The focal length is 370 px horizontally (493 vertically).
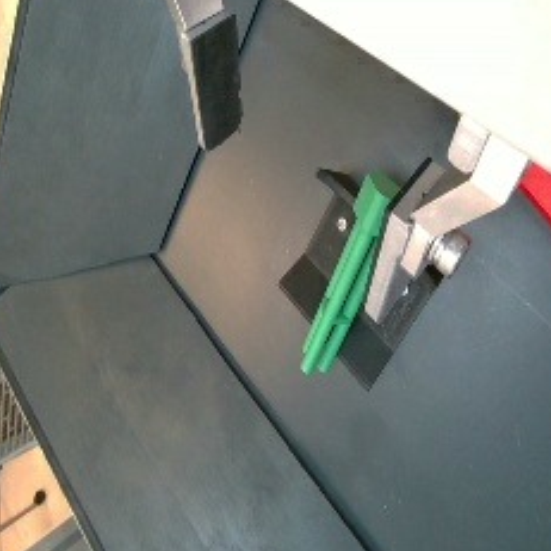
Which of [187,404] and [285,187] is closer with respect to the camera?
[285,187]

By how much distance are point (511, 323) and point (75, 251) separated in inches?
19.95

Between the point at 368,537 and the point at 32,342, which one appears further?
the point at 32,342

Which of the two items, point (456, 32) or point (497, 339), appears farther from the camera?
point (497, 339)

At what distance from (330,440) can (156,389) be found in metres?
0.213

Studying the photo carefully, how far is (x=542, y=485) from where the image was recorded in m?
0.321

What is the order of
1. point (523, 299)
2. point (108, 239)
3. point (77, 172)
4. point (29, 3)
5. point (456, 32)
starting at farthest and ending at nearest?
point (108, 239) → point (77, 172) → point (29, 3) → point (523, 299) → point (456, 32)

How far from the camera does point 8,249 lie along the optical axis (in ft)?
1.576

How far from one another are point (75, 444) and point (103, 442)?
3.3 cm

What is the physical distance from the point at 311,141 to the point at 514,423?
0.907ft

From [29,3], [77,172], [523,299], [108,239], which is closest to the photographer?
[523,299]

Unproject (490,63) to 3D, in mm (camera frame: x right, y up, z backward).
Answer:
(42, 31, -72)

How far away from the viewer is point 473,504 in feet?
1.146

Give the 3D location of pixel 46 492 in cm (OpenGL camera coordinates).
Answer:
(-105.5, -75.0, -169.6)

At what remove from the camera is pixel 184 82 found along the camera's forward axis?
1.394 feet

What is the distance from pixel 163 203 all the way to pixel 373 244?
290 mm

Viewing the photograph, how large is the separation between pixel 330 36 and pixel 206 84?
0.279 meters

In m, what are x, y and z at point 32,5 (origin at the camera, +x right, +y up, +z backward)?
(-0.249, 0.207, -0.376)

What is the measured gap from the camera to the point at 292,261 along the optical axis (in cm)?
41.9

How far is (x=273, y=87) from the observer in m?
0.410

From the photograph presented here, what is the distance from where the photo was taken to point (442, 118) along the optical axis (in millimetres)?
332

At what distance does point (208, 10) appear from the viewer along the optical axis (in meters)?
0.130

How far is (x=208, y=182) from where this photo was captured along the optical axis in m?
0.465
